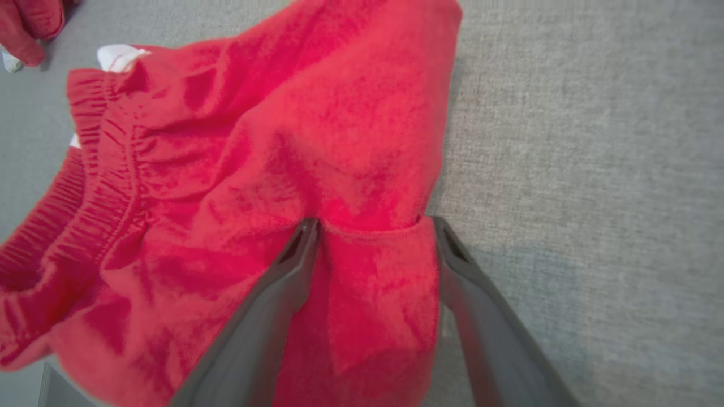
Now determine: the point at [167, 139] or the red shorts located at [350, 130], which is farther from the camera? the point at [167, 139]
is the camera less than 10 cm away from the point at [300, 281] yes
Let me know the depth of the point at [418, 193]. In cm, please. approx. 8.6 cm
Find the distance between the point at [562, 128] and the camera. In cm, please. approx. 9.0 cm
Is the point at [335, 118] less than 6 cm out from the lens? no
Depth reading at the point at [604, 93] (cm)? approx. 8.8 cm
